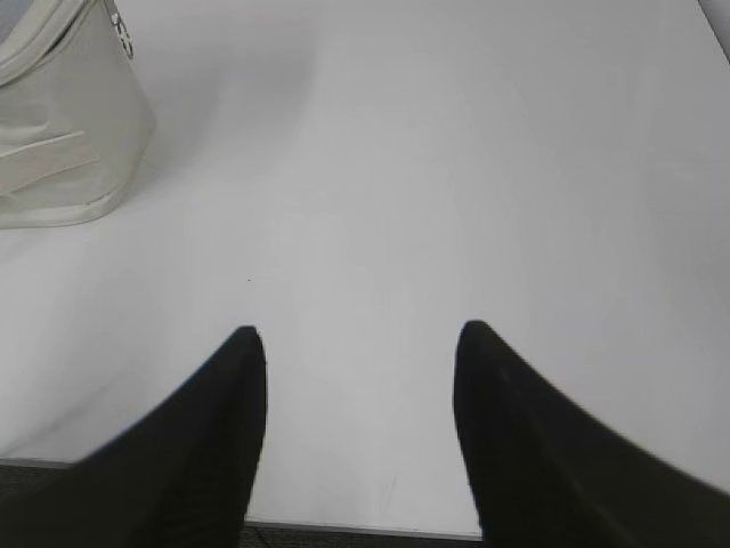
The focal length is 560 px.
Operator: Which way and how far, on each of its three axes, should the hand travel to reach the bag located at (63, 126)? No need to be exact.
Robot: 18 cm to the left, 0 cm up, 25 cm forward
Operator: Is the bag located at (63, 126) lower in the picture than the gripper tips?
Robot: no
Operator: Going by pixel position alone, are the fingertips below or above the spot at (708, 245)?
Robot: below
